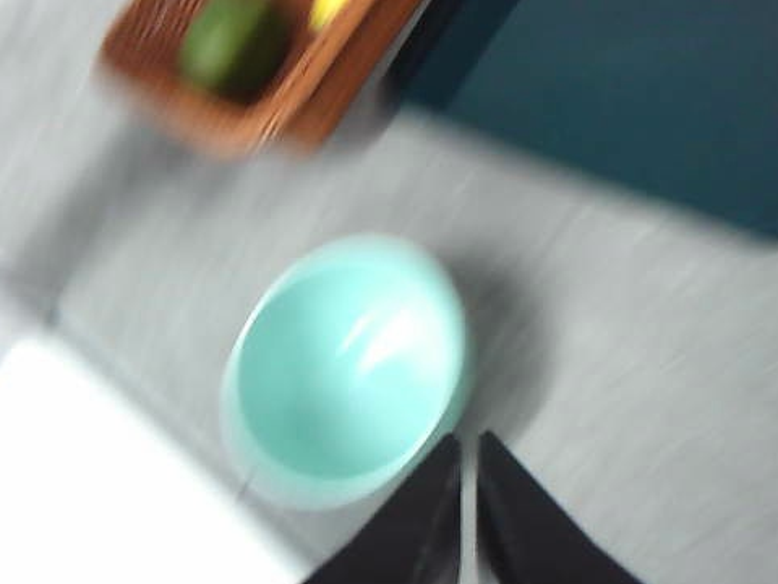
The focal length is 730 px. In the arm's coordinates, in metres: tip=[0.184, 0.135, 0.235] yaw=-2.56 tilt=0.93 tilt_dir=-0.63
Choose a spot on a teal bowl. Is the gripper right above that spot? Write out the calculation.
Teal bowl: at (346, 369)
Spot straight below the gripper: (684, 579)
Offset right in the picture ≈ -0.158 m
Offset up in the picture ≈ 0.105 m
Picture right, in the arm's axes = (cos(yaw), sin(yaw)) = (cos(-2.56), sin(-2.56)) = (-0.836, -0.549)
Picture up, in the arm's axes = (-sin(yaw), cos(yaw)) = (0.549, -0.836)
Move = offset right · picture right + offset up · picture up = -0.158 · (-0.836, -0.549) + 0.105 · (0.549, -0.836) = (0.190, -0.001) m
New position = tip + move = (0.184, 0.135) + (0.190, -0.001) = (0.374, 0.134) m
Distance to move = √(0.190² + (-0.001)²) = 0.190 m
Lined up (within 0.02 m)? 0.190 ≥ 0.02, so no
